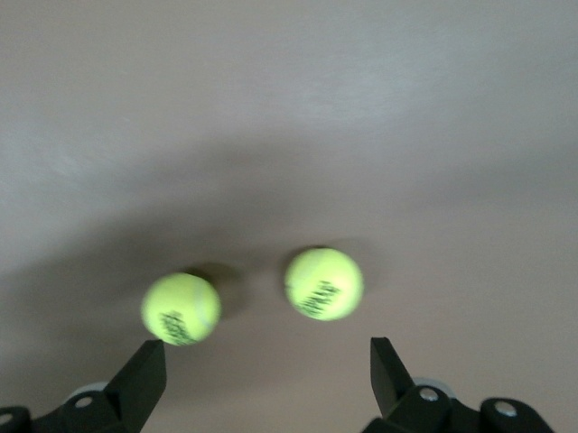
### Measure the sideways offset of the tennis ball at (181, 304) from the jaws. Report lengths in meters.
Approximately 0.087 meters left.

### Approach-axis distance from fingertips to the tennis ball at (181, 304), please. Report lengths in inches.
The tennis ball at (181, 304) is 6.0 inches ahead.

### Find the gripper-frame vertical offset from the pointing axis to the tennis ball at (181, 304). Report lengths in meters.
Move 0.037 meters down.

